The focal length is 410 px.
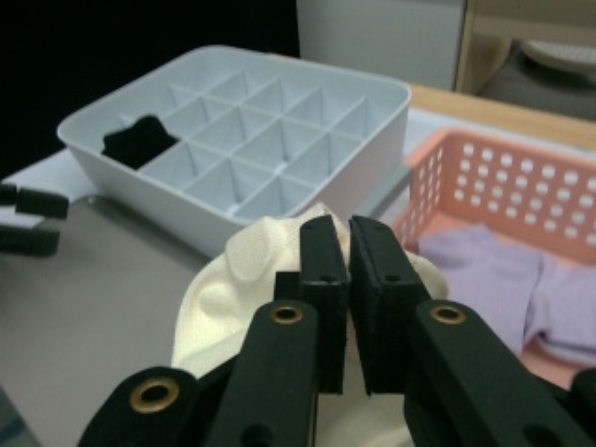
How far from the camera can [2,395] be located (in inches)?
11.54

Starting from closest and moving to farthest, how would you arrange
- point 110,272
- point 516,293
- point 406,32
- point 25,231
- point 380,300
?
1. point 380,300
2. point 516,293
3. point 25,231
4. point 110,272
5. point 406,32

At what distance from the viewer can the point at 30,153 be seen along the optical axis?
1.137 m

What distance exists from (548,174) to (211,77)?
1.399 feet

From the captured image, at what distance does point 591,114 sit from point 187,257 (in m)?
1.656

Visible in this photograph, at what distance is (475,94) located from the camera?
1.652 m

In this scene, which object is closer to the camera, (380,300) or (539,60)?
(380,300)

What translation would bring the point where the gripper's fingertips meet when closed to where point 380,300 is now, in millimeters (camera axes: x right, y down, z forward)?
(5, 6, -36)

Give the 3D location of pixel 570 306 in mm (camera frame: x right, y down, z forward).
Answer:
(185, 56, 269)

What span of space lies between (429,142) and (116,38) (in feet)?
3.838

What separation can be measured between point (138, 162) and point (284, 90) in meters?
0.201

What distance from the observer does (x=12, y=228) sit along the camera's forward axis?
0.305 meters

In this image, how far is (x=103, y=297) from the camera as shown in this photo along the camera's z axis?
13.74 inches

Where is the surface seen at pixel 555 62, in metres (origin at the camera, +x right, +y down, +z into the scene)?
(1.048, -0.654, 1.612)

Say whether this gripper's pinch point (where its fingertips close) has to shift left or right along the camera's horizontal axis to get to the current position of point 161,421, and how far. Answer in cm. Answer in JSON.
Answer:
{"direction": "left", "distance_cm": 2.8}

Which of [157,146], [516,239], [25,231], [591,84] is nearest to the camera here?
[25,231]

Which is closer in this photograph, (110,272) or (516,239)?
(516,239)

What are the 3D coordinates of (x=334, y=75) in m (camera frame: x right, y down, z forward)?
(0.040, -0.164, 0.446)

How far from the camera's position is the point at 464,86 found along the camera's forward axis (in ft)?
4.978

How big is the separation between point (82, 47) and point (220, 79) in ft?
2.668

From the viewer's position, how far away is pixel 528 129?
18.88 inches

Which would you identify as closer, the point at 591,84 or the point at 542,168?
the point at 542,168

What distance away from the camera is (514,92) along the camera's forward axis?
5.330 feet

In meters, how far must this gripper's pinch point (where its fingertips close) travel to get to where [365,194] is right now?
0.275

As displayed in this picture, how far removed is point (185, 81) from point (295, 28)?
1286 millimetres

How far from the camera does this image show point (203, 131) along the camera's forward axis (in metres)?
0.431

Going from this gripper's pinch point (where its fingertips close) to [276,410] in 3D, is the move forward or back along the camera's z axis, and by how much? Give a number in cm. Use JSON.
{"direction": "back", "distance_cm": 6.2}
